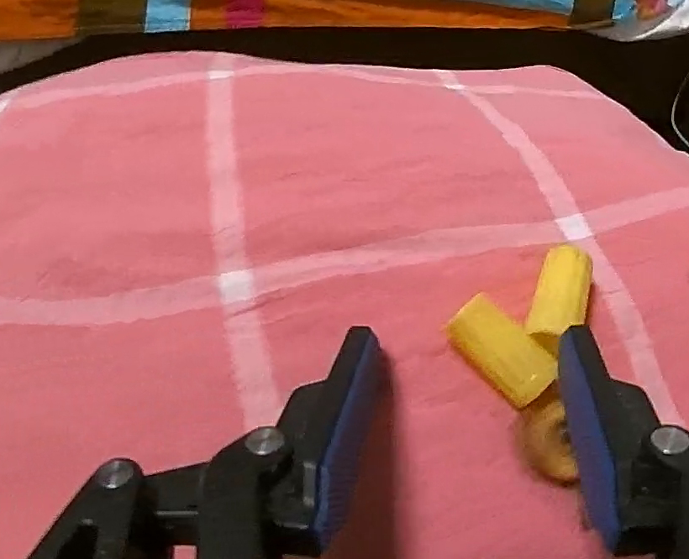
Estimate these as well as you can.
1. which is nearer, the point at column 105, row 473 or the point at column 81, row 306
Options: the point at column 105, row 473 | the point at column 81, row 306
the point at column 105, row 473
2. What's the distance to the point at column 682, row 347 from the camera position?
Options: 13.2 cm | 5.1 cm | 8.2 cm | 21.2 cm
13.2 cm
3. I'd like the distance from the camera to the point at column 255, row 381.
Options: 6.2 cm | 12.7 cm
12.7 cm
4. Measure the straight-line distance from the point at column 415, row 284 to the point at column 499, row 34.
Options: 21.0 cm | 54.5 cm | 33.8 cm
54.5 cm
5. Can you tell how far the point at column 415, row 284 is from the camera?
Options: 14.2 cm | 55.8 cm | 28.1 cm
14.2 cm
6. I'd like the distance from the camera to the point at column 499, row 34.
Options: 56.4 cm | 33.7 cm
56.4 cm
